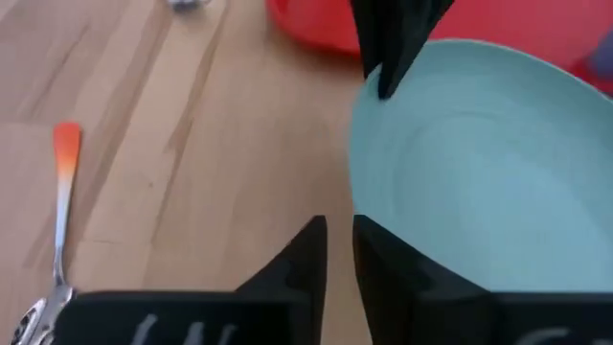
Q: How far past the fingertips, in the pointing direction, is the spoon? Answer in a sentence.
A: I'd say 3.4 cm.
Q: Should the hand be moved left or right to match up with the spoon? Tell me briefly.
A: Left for the spoon.
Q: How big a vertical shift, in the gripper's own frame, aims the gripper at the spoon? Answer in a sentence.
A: The spoon is 8.6 cm down.
